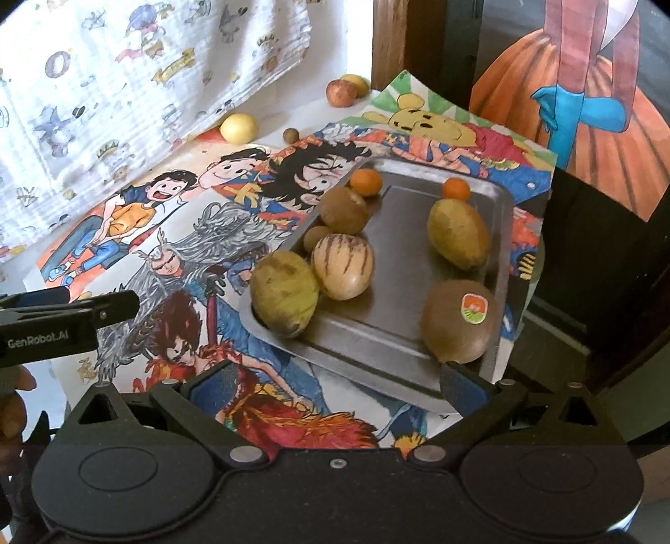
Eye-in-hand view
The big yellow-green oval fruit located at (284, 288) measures 2.2 inches across.
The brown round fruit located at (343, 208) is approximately 2.0 inches in width.
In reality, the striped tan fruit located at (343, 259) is 1.9 inches wide.
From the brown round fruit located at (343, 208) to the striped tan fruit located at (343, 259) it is 3.0 inches.
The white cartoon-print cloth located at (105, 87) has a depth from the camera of 9.6 inches.
